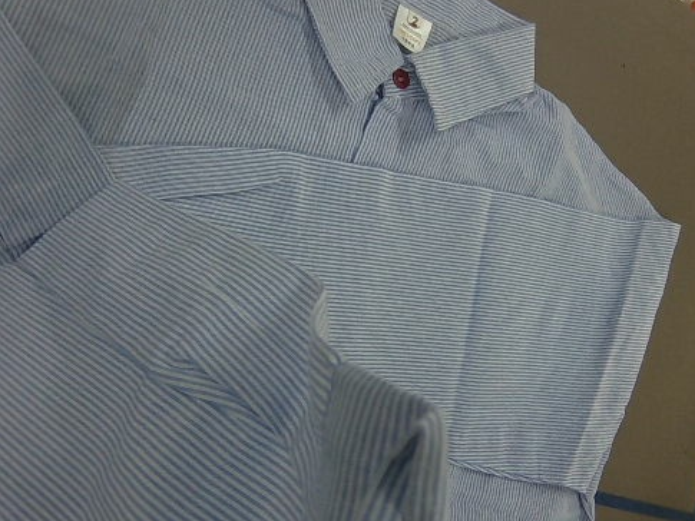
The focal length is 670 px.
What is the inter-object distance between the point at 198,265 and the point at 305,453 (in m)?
0.103

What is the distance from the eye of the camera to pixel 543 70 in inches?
18.56

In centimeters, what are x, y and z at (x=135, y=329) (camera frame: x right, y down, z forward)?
(-9.0, 3.0, 29.1)

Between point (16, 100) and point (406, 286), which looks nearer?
point (16, 100)

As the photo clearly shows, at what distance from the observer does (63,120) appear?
12.97 inches

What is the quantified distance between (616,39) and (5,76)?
1.372ft

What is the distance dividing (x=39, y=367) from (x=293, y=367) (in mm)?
119

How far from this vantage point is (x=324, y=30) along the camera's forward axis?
38.8 centimetres

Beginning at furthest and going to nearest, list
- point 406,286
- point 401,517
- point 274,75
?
point 406,286 → point 274,75 → point 401,517

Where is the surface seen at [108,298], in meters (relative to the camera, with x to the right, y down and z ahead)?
(-0.105, 0.017, 0.300)

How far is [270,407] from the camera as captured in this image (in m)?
0.263

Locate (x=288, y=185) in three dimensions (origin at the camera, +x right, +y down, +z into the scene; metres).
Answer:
(-0.034, -0.044, 0.388)

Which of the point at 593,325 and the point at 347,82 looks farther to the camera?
the point at 593,325

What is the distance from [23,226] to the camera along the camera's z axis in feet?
1.063

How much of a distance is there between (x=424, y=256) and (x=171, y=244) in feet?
0.588

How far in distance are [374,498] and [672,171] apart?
1.523ft

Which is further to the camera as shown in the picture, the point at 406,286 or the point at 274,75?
the point at 406,286

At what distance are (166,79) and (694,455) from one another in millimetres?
508

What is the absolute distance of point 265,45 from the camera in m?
0.381

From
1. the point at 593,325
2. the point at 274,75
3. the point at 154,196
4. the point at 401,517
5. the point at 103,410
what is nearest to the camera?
the point at 401,517

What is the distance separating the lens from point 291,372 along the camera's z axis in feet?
0.849

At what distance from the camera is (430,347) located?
1.410 feet

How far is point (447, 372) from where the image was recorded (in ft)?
1.428
